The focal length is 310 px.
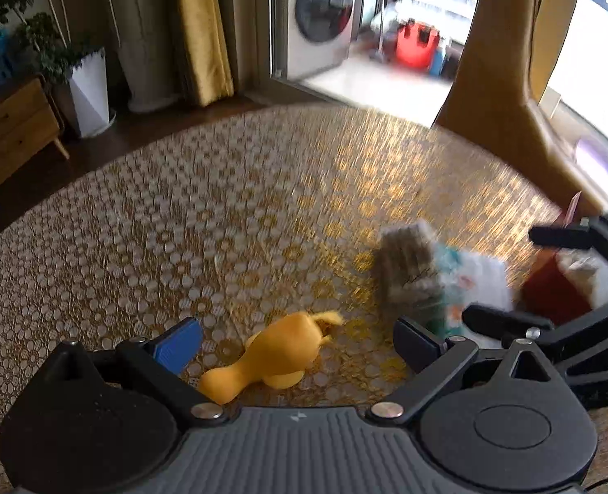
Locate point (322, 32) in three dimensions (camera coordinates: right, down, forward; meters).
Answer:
(0.110, -1.193, 1.412)

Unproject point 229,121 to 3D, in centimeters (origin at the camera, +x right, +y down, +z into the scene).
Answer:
(-10.6, -18.0, 40.8)

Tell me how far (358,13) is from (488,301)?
6.974 feet

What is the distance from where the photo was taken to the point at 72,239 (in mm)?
282

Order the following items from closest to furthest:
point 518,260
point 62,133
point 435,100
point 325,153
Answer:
1. point 518,260
2. point 325,153
3. point 62,133
4. point 435,100

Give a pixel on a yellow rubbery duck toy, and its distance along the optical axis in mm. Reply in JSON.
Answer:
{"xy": [276, 359], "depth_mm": 199}

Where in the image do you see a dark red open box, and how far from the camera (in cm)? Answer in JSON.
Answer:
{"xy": [547, 289], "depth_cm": 23.3}

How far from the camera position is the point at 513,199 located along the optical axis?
13.82 inches

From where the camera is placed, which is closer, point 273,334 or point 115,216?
point 273,334

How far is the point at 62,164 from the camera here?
1055mm

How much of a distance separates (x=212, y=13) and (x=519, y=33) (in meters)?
1.12

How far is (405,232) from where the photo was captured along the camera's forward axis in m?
0.27

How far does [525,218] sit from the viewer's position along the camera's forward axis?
1.088 ft

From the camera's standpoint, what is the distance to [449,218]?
322 millimetres

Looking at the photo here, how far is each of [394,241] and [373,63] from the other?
2.04 m

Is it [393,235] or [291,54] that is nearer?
[393,235]

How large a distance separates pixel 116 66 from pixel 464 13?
7.499 feet

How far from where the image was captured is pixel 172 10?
35.05 inches

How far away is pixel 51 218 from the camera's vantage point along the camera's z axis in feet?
0.98
